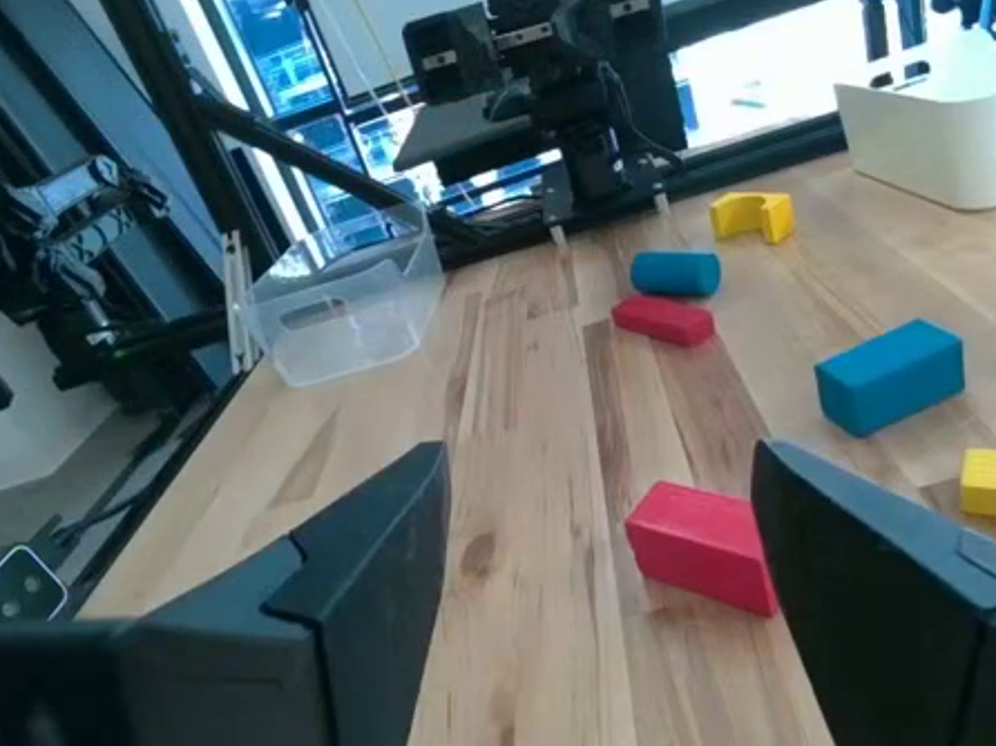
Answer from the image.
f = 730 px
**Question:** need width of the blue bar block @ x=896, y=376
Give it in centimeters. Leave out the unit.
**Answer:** 3.9

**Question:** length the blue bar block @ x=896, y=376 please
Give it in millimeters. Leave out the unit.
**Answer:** 68

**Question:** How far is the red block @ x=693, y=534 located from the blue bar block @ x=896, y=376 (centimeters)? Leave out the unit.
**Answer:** 13.1

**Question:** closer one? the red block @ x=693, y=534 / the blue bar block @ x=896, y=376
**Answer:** red block

